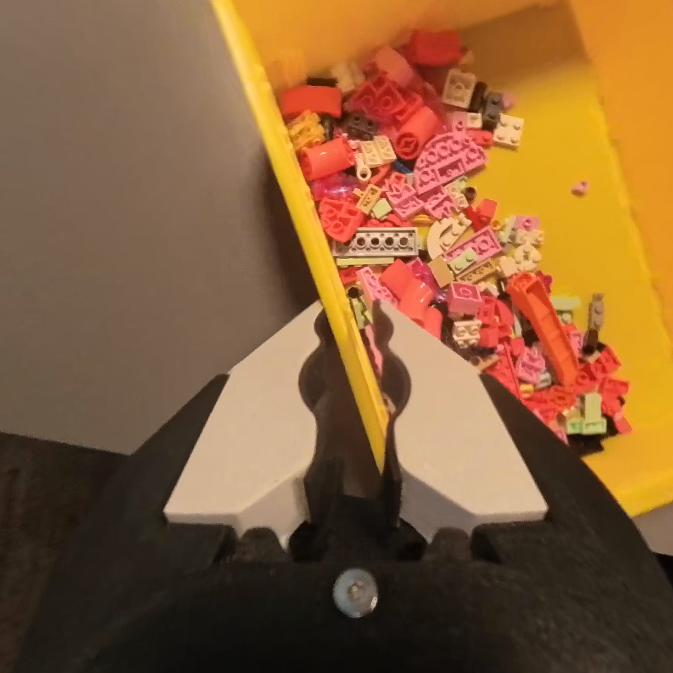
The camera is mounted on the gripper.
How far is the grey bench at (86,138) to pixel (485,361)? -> 0.260 metres
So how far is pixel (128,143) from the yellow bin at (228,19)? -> roughly 0.139 metres
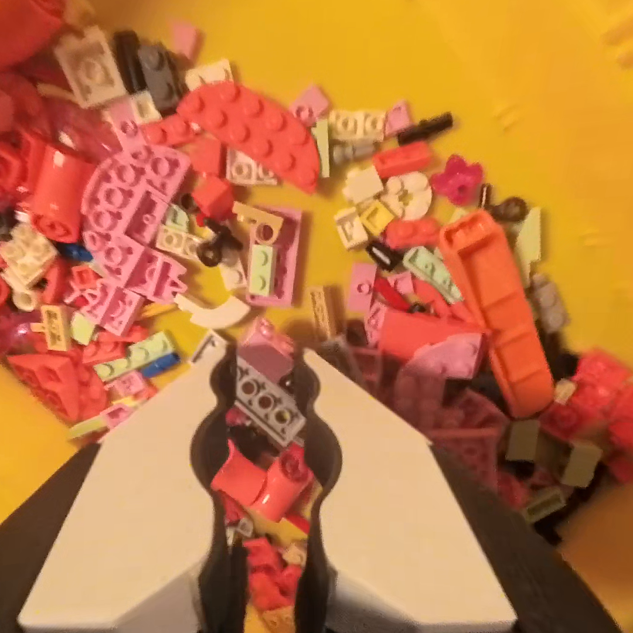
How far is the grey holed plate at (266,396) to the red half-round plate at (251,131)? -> 0.085 metres
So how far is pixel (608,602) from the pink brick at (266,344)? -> roughly 0.140 metres
